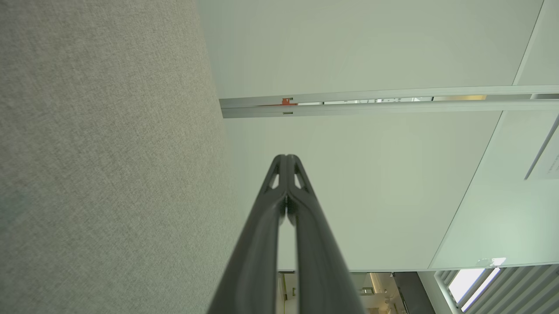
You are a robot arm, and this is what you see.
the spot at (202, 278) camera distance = 30 cm
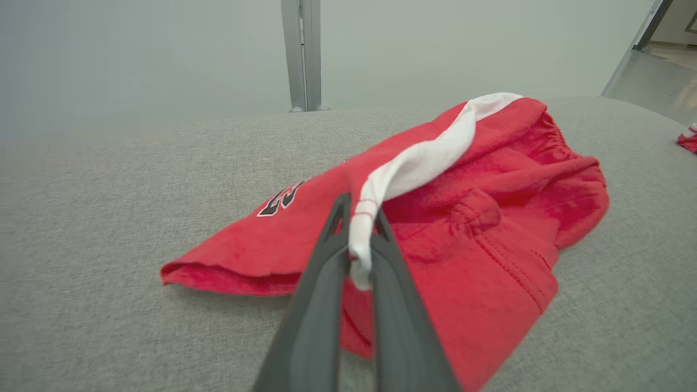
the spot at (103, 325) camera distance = 13 cm
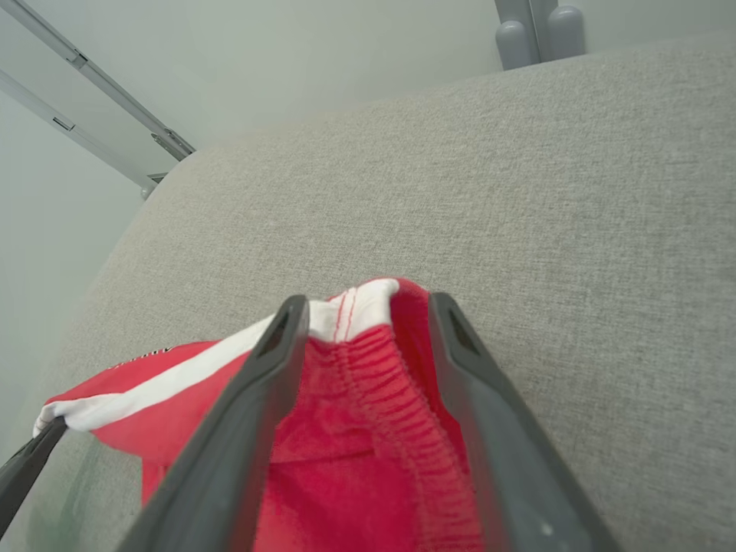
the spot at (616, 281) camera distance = 15 cm
